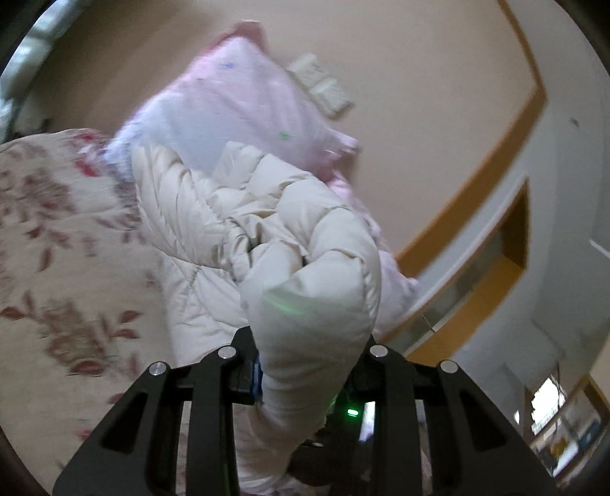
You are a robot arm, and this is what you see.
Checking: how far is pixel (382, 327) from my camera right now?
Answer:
66.8 cm
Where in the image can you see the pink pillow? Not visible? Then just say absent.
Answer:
(244, 99)
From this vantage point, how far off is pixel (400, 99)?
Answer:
52.9 cm
